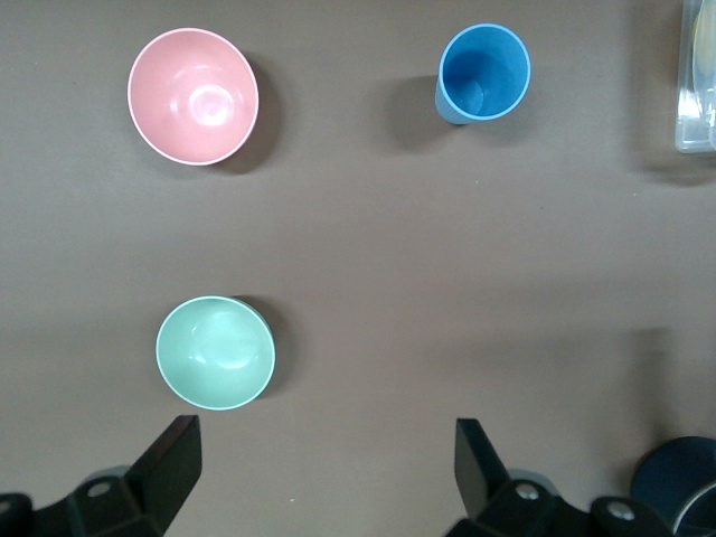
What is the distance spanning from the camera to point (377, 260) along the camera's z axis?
52.2 centimetres

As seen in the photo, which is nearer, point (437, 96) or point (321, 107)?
point (437, 96)

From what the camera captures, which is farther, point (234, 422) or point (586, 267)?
point (234, 422)

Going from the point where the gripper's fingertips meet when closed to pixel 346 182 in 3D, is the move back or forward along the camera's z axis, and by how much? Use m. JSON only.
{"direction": "forward", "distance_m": 0.344}

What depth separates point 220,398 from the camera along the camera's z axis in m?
0.513

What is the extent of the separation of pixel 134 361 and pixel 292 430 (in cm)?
21.8

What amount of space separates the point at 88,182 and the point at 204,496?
1.398 feet

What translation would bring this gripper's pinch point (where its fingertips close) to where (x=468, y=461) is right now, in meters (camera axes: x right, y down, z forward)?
(0.043, -0.003, -0.035)

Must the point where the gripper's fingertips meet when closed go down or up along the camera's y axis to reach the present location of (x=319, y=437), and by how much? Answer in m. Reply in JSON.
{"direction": "down", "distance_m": 0.158}

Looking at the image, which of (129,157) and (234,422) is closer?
(129,157)

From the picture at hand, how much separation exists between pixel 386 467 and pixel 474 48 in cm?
50.4

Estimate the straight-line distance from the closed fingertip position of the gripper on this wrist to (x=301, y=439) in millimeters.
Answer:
433

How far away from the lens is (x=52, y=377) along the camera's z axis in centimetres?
54.7

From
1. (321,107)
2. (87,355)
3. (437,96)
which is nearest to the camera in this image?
(437,96)

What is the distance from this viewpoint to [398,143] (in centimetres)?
50.0

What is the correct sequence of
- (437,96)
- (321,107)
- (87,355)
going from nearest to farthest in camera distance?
(437,96)
(321,107)
(87,355)

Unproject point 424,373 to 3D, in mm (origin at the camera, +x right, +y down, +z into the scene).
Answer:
(80, 129, 545)

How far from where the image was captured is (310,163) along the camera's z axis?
504 millimetres

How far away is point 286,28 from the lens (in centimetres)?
48.0

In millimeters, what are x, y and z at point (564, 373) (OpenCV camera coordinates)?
(257, 130, 544)

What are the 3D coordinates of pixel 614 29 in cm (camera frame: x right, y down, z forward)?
(28.4, -26.9, 48.0)

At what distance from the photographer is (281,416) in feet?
1.824

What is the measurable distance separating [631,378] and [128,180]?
2.186 ft

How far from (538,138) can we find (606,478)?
45.1cm

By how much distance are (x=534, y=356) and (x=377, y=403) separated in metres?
0.206

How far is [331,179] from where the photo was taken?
0.507 m

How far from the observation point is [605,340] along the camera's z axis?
537mm
